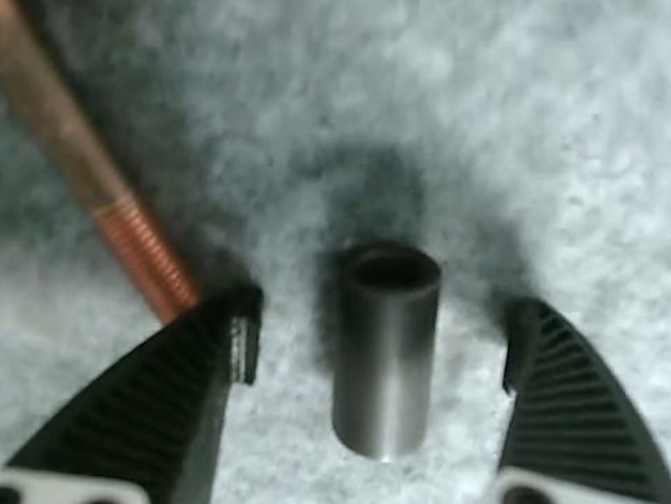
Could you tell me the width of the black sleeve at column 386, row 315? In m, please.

My estimate is 0.019 meters.

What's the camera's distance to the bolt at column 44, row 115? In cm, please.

10.3 centimeters, roughly.

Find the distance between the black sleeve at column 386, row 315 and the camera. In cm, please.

Roughly 10.9 centimeters.

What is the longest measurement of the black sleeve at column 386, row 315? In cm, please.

My estimate is 4.3 centimeters.

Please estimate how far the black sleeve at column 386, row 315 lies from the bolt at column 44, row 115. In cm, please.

Looks like 6.7 centimeters.

